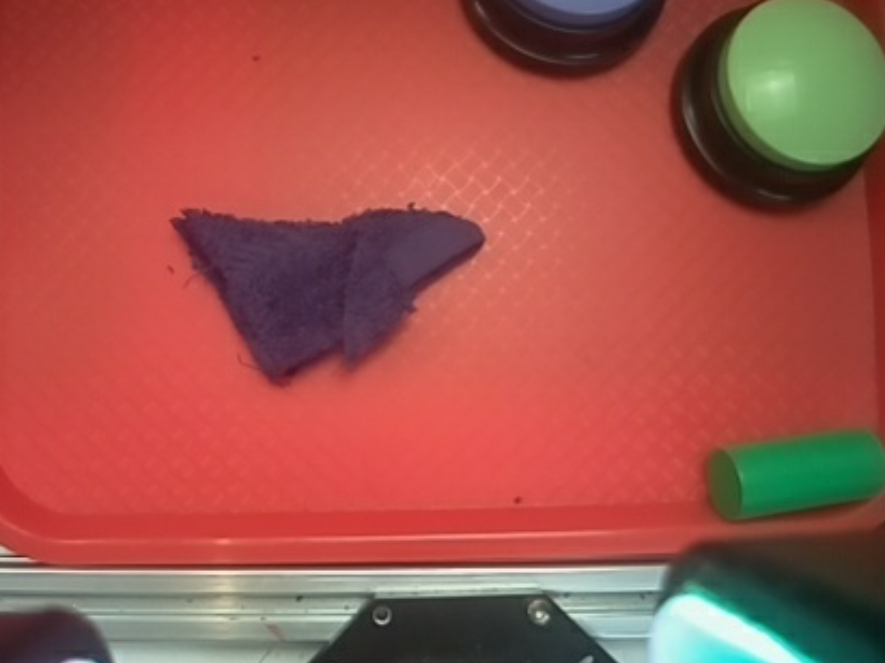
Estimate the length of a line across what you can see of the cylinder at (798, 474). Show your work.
Actual size ≈ 2.8 cm
Opposite edges: (793, 438), (804, 511)
Size in pixels = √((804 − 793)² + (511 − 438)²) = 74 px
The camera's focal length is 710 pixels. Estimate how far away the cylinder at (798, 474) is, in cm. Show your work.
Distance = focal length × actual size / size in pixels = 710 × 2.8 / 74 = 26.9 cm
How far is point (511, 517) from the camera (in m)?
0.29
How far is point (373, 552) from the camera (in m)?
0.28
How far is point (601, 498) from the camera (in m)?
0.29
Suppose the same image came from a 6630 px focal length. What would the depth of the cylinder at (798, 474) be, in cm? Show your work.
Distance = focal length × actual size / size in pixels = 6630 × 2.8 / 74 = 250.9 cm
